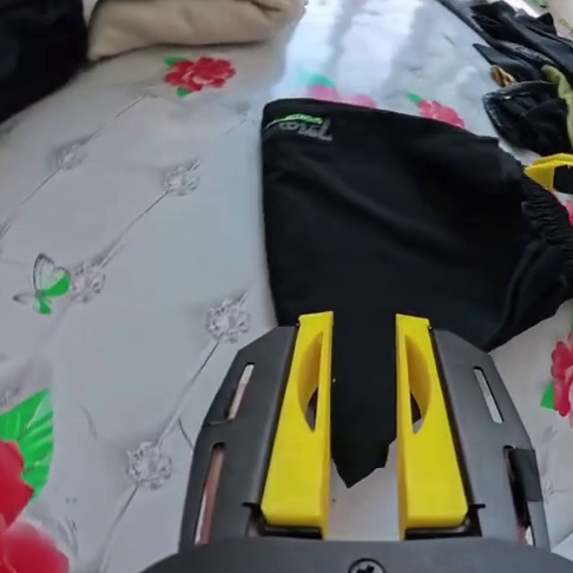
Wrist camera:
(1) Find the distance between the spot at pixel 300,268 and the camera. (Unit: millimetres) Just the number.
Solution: 234
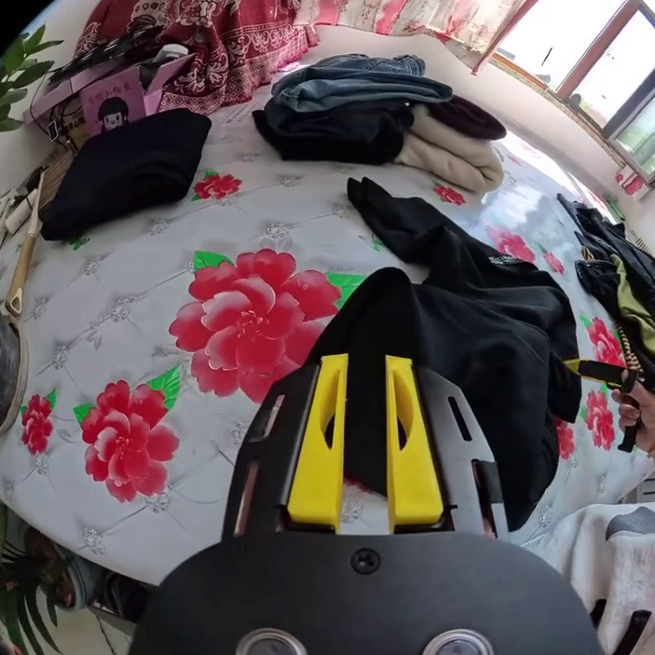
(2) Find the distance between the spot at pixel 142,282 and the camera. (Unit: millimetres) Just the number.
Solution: 273
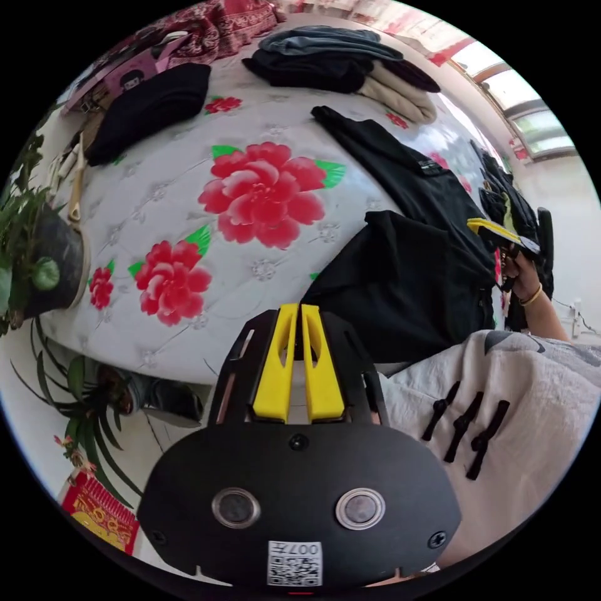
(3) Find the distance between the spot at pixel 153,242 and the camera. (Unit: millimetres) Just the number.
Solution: 185
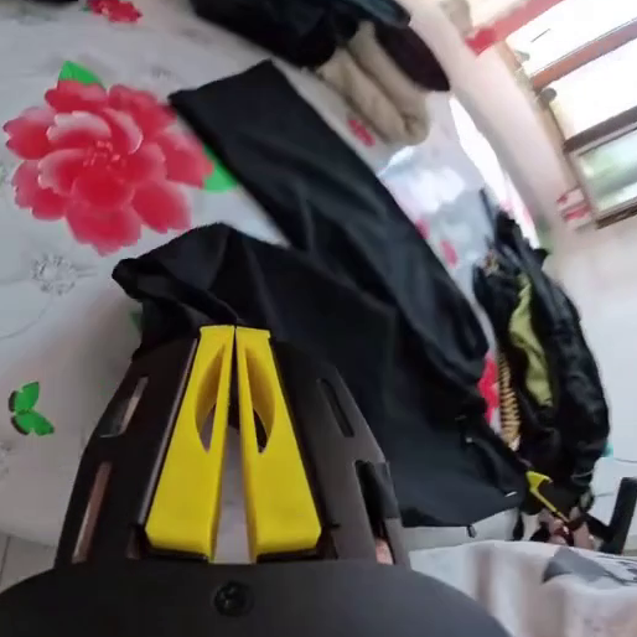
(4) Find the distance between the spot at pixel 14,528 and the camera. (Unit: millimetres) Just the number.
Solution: 124
